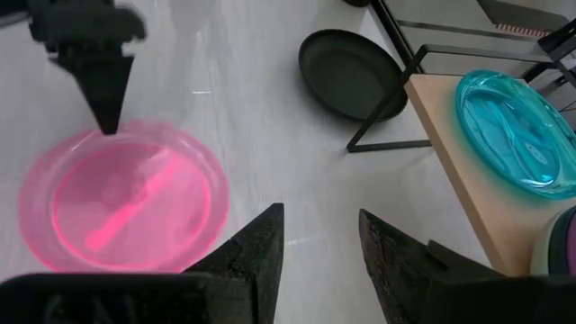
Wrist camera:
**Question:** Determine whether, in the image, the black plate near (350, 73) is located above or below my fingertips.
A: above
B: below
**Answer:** A: above

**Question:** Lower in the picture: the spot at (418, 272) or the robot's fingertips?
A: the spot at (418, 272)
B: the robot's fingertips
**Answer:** A: the spot at (418, 272)

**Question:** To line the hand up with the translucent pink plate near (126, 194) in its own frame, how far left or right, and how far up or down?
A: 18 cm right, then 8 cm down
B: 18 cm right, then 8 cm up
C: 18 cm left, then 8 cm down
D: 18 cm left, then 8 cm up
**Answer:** C: 18 cm left, then 8 cm down

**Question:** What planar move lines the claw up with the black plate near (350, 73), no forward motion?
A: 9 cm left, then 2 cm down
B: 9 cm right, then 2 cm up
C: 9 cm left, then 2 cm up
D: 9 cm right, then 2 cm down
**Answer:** B: 9 cm right, then 2 cm up

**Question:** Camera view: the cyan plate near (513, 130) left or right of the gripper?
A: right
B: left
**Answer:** A: right

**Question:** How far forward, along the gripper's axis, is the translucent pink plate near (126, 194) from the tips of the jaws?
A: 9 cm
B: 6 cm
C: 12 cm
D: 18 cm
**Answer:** D: 18 cm

